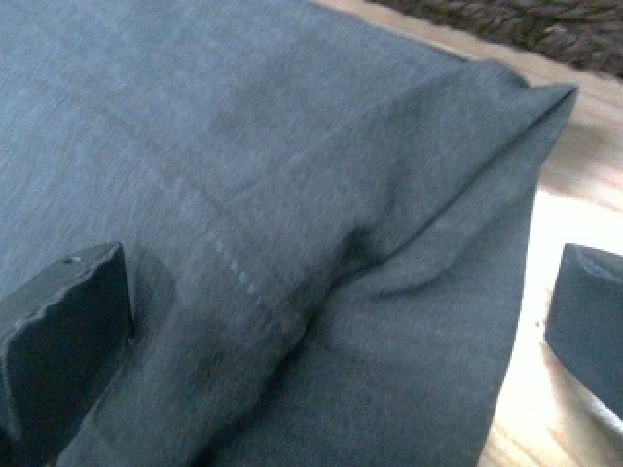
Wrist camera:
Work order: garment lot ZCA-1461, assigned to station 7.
Query: In this picture, how far from the camera is the cloth at (x=357, y=253)?
Result: Approx. 3.5 inches
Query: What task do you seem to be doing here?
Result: I seem to be handling or folding a piece of grey fabric.
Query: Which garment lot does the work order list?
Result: Lot ZCA-1461
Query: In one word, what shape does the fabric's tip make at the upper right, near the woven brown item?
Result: Pointed
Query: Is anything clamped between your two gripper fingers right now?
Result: Nothing looks clamped; the fingers are apart
